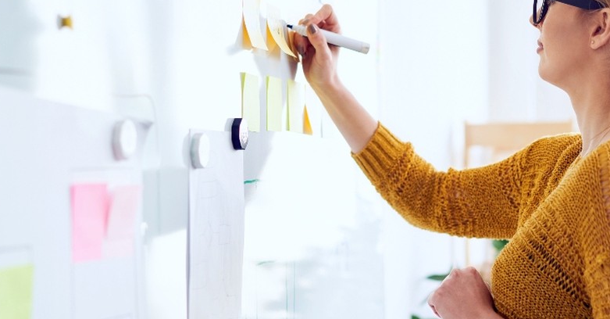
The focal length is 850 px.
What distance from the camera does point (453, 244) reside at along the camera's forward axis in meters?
2.76

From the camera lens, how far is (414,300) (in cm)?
232

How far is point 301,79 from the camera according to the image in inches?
52.8

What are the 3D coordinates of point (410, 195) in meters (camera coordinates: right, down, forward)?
(0.17, 0.06, 1.39)

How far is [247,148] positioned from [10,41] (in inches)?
18.5

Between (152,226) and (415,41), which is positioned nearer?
(152,226)

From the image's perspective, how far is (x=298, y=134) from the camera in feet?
4.43

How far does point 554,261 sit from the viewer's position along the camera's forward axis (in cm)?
105

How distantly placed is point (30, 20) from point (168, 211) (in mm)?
294

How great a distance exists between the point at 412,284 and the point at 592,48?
1252 millimetres

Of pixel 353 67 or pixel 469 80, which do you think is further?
pixel 469 80

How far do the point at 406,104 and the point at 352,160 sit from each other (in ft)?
1.94

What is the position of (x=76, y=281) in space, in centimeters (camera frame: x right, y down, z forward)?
(-21, 11, 82)

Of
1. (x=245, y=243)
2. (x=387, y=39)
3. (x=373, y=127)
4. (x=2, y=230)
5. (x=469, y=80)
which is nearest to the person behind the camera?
(x=2, y=230)

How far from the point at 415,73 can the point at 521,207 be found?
0.95 metres

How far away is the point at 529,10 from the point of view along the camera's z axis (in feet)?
9.54

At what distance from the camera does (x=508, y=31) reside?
2.98 metres

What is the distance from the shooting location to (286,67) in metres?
1.28

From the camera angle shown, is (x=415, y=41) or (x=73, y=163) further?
(x=415, y=41)

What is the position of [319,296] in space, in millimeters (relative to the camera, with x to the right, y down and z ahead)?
(25, 230, 1424)

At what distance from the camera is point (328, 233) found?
1.48m

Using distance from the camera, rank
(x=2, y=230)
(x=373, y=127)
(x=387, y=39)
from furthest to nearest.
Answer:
(x=387, y=39) → (x=373, y=127) → (x=2, y=230)

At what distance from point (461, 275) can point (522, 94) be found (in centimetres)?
190
